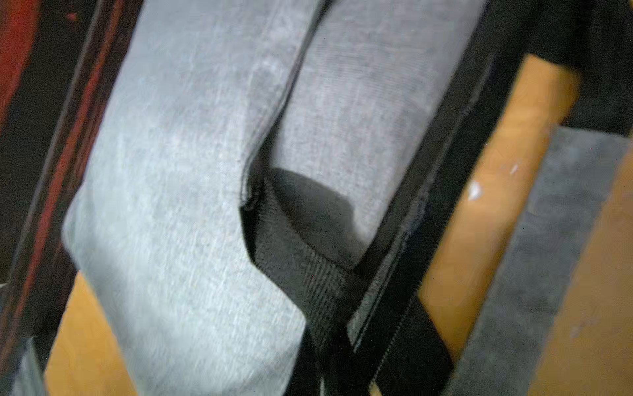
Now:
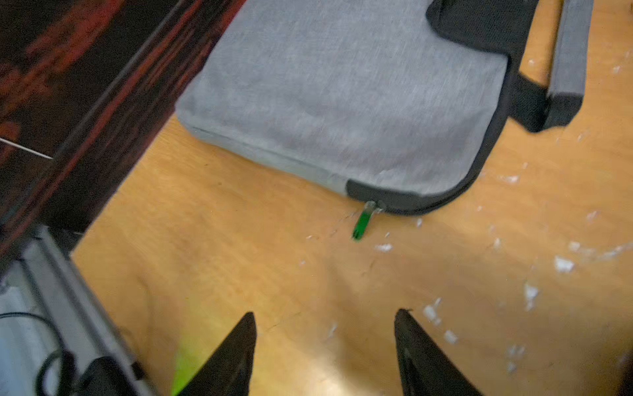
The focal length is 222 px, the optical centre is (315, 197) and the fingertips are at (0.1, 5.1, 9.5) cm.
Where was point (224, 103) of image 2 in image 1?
[91, 238]
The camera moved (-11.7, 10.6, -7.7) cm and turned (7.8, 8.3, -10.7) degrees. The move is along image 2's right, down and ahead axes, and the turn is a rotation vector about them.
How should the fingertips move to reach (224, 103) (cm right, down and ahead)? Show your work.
Match in image 1: (91, 238)
Lens distortion: small
Without the rotation = (91, 238) rotated by (-7.8, -8.3, 10.7) degrees = (-1, 225)
Disparity in x = -1 - 224 = -225 px
Pixels from centre = -1 - 315 = -316 px
Depth = (focal length * move right - pixels from centre * move ahead) / disparity = (222 * (-11.7) - (-316) * (-7.7)) / (-225) = (-2597.4 - 2433.2) / (-225) = -5030.6 / (-225) = 22.4 cm
Right of the camera ≈ -9.2 cm
Down from the camera ≈ -8.9 cm
Offset = (right, down, depth) - fingertips = (-9.2, -8.9, 22.4) - (0.1, 5.1, 9.5) = (-9.3, -14.0, 12.9) cm
If I closed now, would that point be between the fingertips? no
